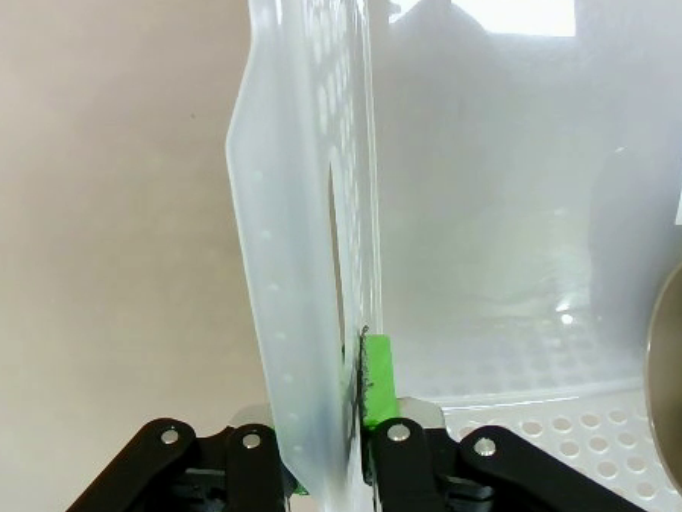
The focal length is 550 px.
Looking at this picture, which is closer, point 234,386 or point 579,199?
point 579,199

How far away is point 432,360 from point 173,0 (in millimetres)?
157

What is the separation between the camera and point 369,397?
0.12m

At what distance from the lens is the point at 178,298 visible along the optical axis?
0.21m

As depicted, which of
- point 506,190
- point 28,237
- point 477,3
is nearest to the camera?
point 477,3

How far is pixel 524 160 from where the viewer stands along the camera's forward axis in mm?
165

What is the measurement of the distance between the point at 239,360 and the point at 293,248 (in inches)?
5.50

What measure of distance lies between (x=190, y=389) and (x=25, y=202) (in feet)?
0.35

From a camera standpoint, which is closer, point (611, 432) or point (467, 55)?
point (467, 55)

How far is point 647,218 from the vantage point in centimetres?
17.2

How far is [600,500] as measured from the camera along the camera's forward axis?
83mm

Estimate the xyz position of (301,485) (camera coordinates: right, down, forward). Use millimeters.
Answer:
(-8, 48, 107)

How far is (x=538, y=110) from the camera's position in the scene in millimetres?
157

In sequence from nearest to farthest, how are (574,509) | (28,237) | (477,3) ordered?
(574,509)
(477,3)
(28,237)

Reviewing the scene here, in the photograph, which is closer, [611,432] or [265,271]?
[265,271]

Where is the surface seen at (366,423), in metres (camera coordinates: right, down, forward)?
(0.005, 0.035, 0.111)

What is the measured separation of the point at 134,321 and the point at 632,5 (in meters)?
0.22

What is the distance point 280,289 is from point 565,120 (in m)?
0.11

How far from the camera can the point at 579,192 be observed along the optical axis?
169 mm

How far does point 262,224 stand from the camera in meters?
0.09

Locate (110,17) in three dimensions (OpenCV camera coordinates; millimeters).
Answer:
(-75, -77, 156)

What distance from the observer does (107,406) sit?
244 millimetres

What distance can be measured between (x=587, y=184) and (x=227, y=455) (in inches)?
5.40
